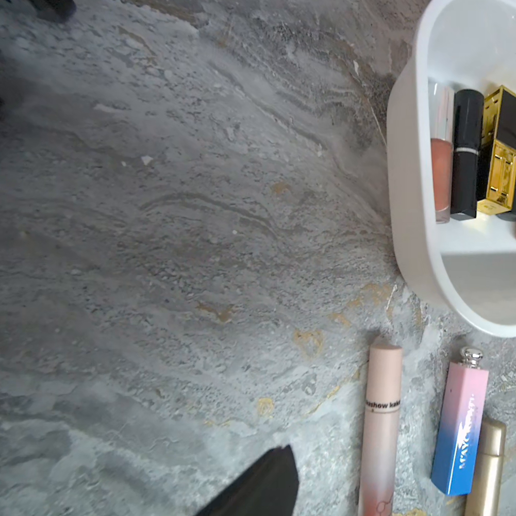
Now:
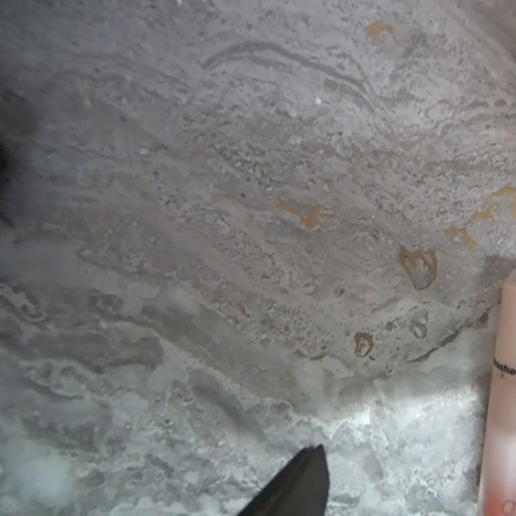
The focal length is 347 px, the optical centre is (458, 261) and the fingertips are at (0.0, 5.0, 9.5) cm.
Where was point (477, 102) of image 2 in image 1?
[348, 232]
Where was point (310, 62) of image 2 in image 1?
[229, 206]
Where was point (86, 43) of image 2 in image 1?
[30, 190]
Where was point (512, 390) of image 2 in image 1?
[379, 419]
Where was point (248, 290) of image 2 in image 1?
[165, 376]
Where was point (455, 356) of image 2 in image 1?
[337, 404]
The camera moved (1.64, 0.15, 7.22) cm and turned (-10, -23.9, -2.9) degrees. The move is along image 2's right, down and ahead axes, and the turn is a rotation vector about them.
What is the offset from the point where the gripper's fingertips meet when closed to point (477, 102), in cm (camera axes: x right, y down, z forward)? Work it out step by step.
Match in image 1: (348, 232)
Lens distortion: small, but non-square pixels can throw off triangulation
Depth by eye: about 12.1 cm
Right of the camera: about 0.7 cm
Down from the camera: about -5.2 cm
From the fingertips = (right, down, depth) - fingertips = (0.7, -5.2, 12.1) - (0.0, 5.0, 9.5) = (0.7, -10.2, 2.6) cm
Between the fingers? no
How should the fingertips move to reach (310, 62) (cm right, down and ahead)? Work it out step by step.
Match in image 1: (229, 206)
Lens distortion: small
Without the rotation = (229, 206) rotated by (10, 23.9, 2.9) degrees = (399, 148)
Parallax in x = 399 - 310 = 89 px
Pixels from centre = 399 - 458 = -59 px
Depth = (focal length * move right - pixels from centre * move ahead) / parallax = (347 * 1.64 - (-59) * 7.22) / 89 = (569.08 - (-425.98)) / 89 = 995.06 / 89 = 11.2 cm
Right of the camera: about -4.8 cm
Down from the camera: about -6.0 cm
From the fingertips = (right, down, depth) - fingertips = (-4.8, -6.0, 11.2) - (0.0, 5.0, 9.5) = (-4.8, -11.0, 1.7) cm
Between the fingers? no
